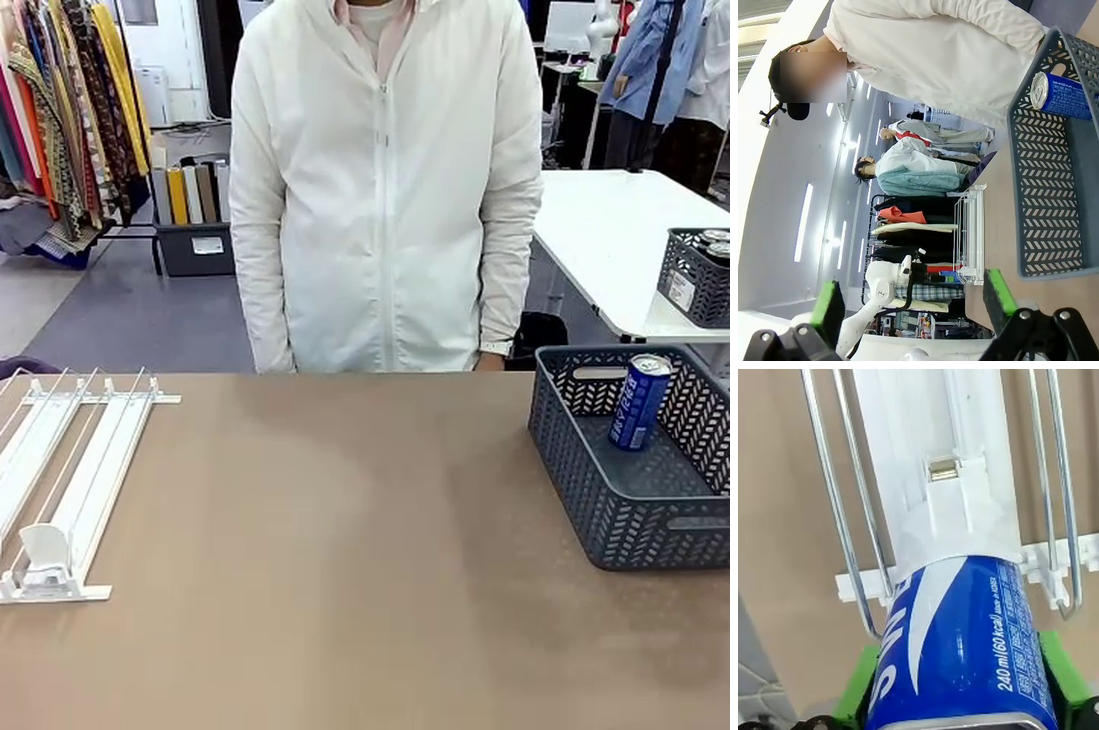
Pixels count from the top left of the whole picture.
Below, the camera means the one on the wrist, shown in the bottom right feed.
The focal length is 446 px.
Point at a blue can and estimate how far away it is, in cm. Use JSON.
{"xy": [962, 680], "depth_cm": 10.1}
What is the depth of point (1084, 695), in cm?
10.7
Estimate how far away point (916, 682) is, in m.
0.103
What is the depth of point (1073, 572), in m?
0.233
